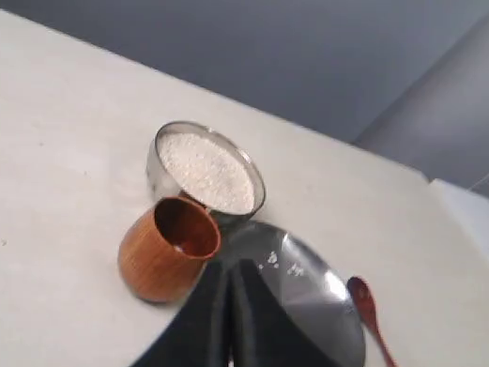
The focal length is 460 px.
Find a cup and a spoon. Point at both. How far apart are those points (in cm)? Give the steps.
Cup: pixel (167, 248), depth ≈ 35.9 cm
Spoon: pixel (375, 328), depth ≈ 56.4 cm
Difference in the image plane ≈ 26.2 cm
Depth difference = 56.4 − 35.9 = 20.5 cm
Total distance = √(difference in the image plane² + depth difference²) = √(26.2² + 20.5²) = 33.3 cm
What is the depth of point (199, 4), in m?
0.903
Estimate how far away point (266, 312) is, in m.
0.089
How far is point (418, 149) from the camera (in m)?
1.357
